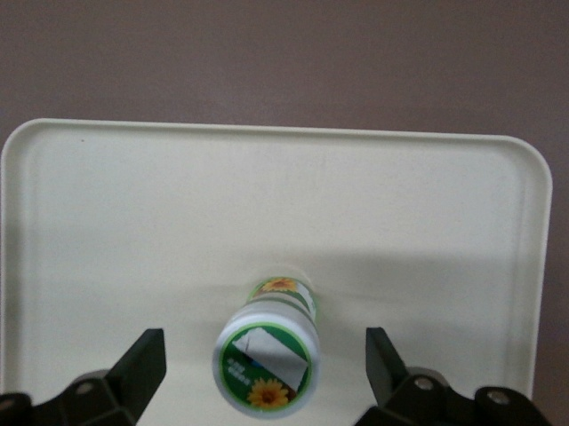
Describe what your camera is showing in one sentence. A white container with a green label and yellow-orange flower pictures lies on a cream tray between two black gripper fingers, with a plain brownish surface beyond.
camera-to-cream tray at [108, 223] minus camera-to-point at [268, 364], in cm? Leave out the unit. 8.9
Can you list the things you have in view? A container, a tray, gripper fingers
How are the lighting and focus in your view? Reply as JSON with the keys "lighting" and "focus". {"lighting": "dim", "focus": "slightly soft"}
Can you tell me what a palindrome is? A palindrome is a word or phrase that reads the same forwards and backwards, such as "level".
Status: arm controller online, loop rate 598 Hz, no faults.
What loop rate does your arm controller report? 598 Hz
